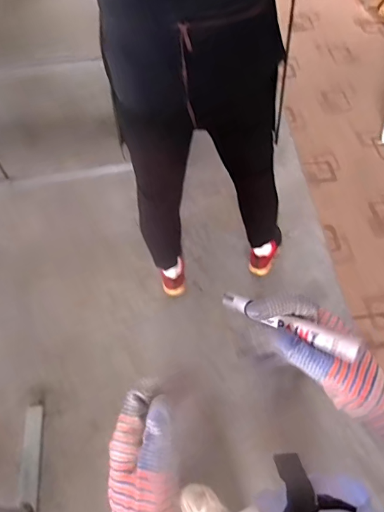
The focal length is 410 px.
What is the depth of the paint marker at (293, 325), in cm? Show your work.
Edges: (222, 301), (359, 352)
True size parallel to the image plane ~ 12.3 cm
Size in the image = sqrt((359 - 222)**2 + (352 - 301)**2) = 146 px
Depth = focal length * true size / size in the image = 410 * 12.3 / 146 = 34.5 cm
